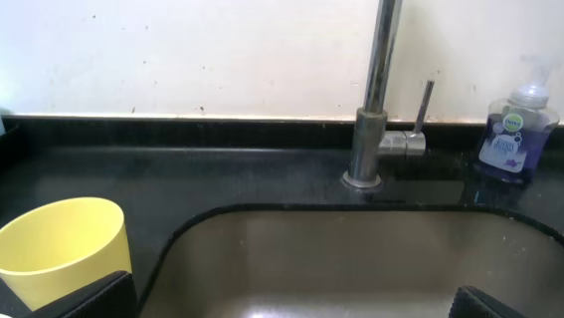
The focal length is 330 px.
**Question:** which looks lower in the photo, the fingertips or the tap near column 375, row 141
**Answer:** the fingertips

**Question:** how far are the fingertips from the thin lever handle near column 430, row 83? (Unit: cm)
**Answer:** 35.7 centimeters

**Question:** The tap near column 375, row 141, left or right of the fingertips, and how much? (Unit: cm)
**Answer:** right 9.5 centimeters

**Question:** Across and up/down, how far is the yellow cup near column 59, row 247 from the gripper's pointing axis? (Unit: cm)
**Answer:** left 17.5 centimeters; down 8.1 centimeters

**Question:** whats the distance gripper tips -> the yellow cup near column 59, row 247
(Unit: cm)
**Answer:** 22.2 centimeters

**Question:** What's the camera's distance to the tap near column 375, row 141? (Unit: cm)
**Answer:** 40.0 centimeters

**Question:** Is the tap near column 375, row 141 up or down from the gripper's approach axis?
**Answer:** down

